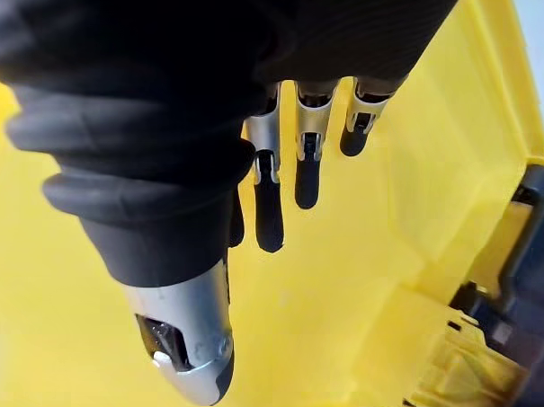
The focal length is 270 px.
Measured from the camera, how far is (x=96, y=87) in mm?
43

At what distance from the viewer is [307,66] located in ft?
0.250

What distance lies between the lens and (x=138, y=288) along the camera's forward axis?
62 mm

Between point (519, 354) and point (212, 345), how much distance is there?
27.8 centimetres

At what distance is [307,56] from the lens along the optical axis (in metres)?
0.071

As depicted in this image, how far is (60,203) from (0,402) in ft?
0.598

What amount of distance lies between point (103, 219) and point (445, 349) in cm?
27.5

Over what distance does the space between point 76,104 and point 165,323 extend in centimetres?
5.1

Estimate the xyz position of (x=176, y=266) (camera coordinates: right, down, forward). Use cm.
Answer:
(-2.2, 1.4, 6.1)

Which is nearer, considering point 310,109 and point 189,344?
point 189,344

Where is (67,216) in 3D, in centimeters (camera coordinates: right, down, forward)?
(-11.3, 0.7, 14.7)

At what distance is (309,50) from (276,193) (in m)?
0.088

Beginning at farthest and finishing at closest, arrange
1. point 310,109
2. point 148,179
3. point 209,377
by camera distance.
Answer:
point 310,109 > point 209,377 > point 148,179

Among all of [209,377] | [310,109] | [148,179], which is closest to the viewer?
[148,179]

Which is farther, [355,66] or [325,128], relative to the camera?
[325,128]

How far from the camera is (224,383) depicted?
8.2cm

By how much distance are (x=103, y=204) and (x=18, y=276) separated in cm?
14.5

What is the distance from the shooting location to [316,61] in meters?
0.074

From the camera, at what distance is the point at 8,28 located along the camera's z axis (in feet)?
0.121

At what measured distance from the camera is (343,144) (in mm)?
166

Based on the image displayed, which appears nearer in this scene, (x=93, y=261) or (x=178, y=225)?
(x=178, y=225)

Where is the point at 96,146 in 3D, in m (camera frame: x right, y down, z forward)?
(-0.030, -0.010, 0.047)

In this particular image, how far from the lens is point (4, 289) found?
14.0cm
